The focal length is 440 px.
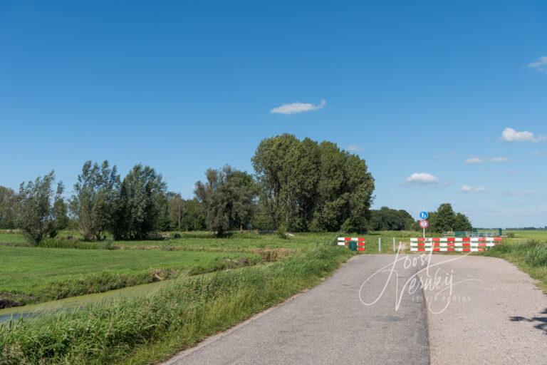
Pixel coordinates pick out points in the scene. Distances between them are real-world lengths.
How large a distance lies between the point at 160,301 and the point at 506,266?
15.8m

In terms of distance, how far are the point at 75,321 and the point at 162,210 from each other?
64.6 meters

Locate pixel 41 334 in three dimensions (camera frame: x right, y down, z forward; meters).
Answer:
(-3.15, 2.07, 5.97)

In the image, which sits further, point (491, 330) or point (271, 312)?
point (271, 312)

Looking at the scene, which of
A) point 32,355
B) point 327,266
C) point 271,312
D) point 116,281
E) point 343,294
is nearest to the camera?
point 32,355

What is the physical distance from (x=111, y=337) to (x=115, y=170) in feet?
203

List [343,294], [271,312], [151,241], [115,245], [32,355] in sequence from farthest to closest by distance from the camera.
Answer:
[151,241] → [115,245] → [343,294] → [271,312] → [32,355]

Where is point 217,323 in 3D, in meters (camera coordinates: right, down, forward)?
(-1.03, 2.59, 8.09)

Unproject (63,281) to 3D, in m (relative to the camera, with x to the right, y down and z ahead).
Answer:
(-8.90, 4.19, 18.64)

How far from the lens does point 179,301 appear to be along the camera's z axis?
346 inches

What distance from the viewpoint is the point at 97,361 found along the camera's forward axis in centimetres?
582

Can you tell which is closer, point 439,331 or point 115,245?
point 439,331

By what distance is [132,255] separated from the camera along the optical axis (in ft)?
113

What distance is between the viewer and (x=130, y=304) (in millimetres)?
7820

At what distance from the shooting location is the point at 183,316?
26.1 feet

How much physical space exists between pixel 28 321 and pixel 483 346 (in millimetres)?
6922

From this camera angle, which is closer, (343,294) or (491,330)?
(491,330)

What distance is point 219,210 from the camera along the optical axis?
212ft

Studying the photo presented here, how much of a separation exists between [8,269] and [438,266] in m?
21.4

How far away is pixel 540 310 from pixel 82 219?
57875 millimetres

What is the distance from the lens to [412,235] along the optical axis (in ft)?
205

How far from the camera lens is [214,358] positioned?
241 inches

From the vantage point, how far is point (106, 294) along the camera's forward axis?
17.9m
